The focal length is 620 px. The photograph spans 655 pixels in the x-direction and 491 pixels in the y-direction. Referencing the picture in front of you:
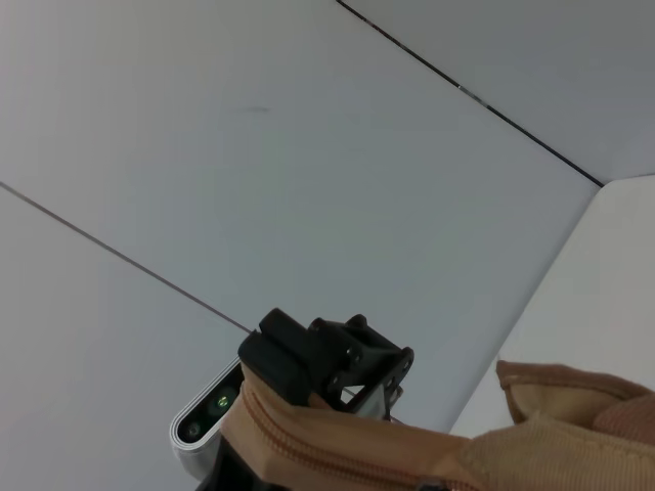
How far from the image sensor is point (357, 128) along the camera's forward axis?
796 mm

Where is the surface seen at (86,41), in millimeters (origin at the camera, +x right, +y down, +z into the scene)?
(-297, -247, 750)

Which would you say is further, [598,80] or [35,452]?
[35,452]

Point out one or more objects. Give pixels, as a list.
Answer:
- zipper (338, 461)

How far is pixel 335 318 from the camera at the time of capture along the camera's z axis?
31.27 inches

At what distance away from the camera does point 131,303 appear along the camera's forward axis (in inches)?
29.93

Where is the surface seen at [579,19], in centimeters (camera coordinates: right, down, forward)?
(23.5, -21.8, 60.0)

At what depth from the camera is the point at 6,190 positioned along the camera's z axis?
0.738 metres

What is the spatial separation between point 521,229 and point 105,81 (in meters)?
0.557

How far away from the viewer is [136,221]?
76.0 cm

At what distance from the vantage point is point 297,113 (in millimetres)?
785

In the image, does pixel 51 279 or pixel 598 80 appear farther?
pixel 51 279

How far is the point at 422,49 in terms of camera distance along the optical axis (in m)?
0.794

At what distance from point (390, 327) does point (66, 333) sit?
1.305 feet

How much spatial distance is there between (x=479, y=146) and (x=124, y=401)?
55.3cm

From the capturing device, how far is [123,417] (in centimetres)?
76.1

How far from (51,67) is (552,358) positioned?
0.669 m
